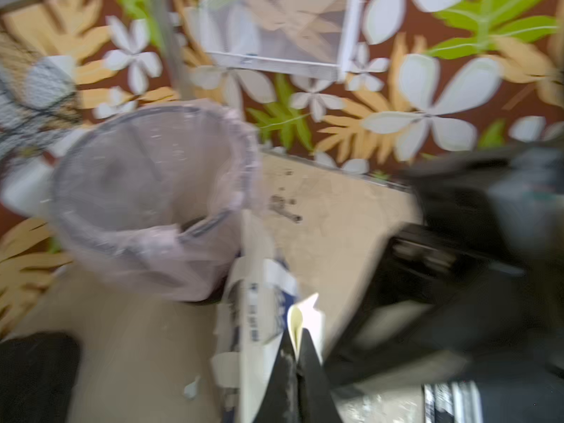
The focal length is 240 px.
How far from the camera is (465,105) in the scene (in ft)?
1.586

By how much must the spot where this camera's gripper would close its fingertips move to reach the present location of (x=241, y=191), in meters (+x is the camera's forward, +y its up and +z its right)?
(0.187, 0.072, -0.052)

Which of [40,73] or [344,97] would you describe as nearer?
[40,73]

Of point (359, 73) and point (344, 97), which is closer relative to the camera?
point (359, 73)

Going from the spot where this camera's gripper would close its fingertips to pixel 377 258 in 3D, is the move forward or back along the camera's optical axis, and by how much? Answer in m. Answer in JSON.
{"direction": "forward", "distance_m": 0.032}

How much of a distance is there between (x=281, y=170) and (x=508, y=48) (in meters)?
0.516

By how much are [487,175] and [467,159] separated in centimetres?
1.6

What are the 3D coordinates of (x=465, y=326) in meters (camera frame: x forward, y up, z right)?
(0.078, -0.037, 0.064)

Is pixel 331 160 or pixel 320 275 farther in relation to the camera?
pixel 331 160

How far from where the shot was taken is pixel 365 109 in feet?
1.881

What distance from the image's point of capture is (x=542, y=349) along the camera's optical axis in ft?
0.252

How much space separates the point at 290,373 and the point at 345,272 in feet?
1.538

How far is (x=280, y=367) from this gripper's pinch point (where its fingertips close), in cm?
2.3

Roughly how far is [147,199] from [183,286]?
208 mm

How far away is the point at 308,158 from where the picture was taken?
29.94 inches

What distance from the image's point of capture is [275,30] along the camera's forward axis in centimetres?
51.7

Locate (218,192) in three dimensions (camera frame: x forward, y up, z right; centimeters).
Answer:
(30.0, 2.2, -7.7)

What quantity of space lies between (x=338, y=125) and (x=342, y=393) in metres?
0.626

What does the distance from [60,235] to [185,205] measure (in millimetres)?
244

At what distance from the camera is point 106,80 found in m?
0.515

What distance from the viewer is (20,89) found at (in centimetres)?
39.2

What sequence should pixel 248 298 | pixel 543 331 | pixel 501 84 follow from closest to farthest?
1. pixel 543 331
2. pixel 248 298
3. pixel 501 84

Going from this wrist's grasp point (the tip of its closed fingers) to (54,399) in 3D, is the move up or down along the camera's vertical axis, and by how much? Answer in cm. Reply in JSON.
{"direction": "down", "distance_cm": 19.9}

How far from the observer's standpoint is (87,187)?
326 millimetres

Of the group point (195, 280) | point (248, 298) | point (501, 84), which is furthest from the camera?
point (501, 84)

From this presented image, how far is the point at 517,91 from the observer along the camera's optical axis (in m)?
0.432

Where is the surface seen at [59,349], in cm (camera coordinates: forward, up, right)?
(38.1, -19.6, -33.6)
